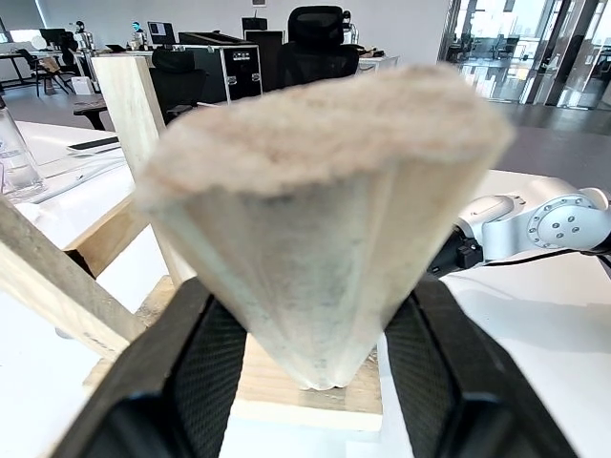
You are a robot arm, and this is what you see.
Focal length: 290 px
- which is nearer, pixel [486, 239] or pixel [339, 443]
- Pixel [339, 443].
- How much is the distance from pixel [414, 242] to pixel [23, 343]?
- 40.2 centimetres or so.
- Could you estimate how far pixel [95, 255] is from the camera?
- Pixel [95, 255] sits about 17.7 centimetres away.
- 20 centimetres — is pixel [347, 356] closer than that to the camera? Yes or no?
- Yes.
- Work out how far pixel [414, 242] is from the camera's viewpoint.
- Pixel [414, 242] sits about 5.6 centimetres away.
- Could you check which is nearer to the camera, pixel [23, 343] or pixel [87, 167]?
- It's pixel [23, 343].
